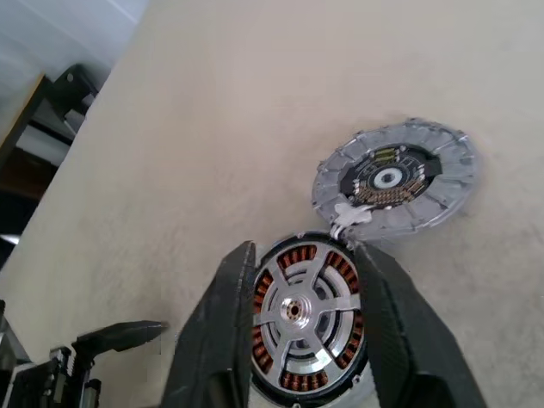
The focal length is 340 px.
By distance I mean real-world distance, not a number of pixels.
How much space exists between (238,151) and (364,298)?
10.18 inches

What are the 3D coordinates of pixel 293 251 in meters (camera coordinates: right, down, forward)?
(0.013, 0.028, 0.202)

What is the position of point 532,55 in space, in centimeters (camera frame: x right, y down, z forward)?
(15.0, -8.5, 19.6)

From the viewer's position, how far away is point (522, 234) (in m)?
0.158

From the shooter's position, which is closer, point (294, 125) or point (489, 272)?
point (489, 272)

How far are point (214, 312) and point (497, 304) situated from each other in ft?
0.454

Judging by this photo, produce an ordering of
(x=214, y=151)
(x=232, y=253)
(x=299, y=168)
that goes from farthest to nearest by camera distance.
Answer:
(x=214, y=151) > (x=299, y=168) > (x=232, y=253)

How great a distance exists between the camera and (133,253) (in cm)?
36.5

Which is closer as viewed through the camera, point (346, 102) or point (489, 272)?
point (489, 272)

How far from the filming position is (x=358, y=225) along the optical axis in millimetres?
187

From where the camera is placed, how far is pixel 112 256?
0.394 m

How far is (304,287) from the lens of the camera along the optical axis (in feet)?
0.614

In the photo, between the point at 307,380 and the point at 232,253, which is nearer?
the point at 232,253

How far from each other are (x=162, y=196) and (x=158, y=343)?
0.169 m

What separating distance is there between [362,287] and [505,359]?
0.096 m

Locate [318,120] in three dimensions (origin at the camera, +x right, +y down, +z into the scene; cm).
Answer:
(3.9, -6.9, 28.2)

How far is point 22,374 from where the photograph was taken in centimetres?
24.5

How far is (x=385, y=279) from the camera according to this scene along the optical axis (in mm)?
80

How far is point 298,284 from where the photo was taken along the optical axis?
191mm

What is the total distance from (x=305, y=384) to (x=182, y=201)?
0.767ft

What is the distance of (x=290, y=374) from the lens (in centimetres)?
17.0

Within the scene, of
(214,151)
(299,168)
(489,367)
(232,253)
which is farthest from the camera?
(214,151)

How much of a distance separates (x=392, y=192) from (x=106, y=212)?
401 millimetres
